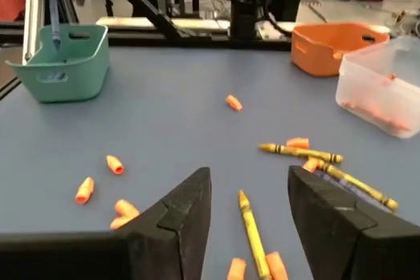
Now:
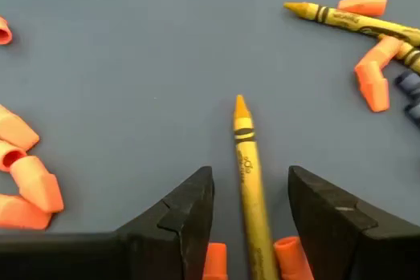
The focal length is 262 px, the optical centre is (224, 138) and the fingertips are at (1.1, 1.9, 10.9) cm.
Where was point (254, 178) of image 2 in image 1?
[253, 229]
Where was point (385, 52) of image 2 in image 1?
[311, 165]
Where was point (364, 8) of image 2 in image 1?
[298, 144]
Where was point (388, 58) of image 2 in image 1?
[313, 168]
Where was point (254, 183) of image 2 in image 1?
[254, 232]
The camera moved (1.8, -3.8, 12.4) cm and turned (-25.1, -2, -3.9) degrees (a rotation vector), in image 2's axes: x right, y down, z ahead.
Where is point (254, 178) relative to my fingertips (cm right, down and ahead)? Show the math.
Same point in image 1: (253, 229)
Lens distortion: small
Without the rotation = (253, 229) rotated by (25.1, 2, 3.9) degrees = (259, 113)
Disparity in y = 113 − 178 = -65 px
Pixels from centre = 113 − 138 = -25 px
Depth = (focal length × move down − pixels from centre × move ahead) ÷ disparity = (262 × (-3.8) − (-25) × 12.4) ÷ (-65) = (-995.6 − (-310)) ÷ (-65) = -685.6 ÷ (-65) = 10.5 cm
Right of the camera = (x − centre x) × depth ÷ focal length = (254 − 224) × 10.5 ÷ 262 = 1.2 cm
Down from the camera = (y − centre y) × depth ÷ focal length = (178 − 138) × 10.5 ÷ 262 = 1.6 cm
From the fingertips = (right, down, depth) − fingertips = (1.2, 1.6, 10.5) − (1.1, 1.9, 10.9) = (0.1, -0.3, -0.4) cm
Between the fingers? yes
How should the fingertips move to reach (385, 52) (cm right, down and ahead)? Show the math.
Same point in image 1: (311, 165)
Lens distortion: small
Without the rotation = (311, 165) rotated by (25.1, 2, 3.9) degrees = (328, 53)
Disparity in x = 328 − 385 = -57 px
Pixels from centre = 328 − 224 = 104 px
Depth = (focal length × move right − pixels from centre × move ahead) ÷ disparity = (262 × 1.8 − 104 × 12.4) ÷ (-57) = (471.6 − 1289.6) ÷ (-57) = -818 ÷ (-57) = 14.4 cm
Right of the camera ≈ 9.0 cm
Down from the camera ≈ -4.8 cm
From the fingertips = (right, down, depth) − fingertips = (9.0, -4.8, 14.4) − (1.1, 1.9, 10.9) = (7.9, -6.7, 3.5) cm
Between the fingers? no
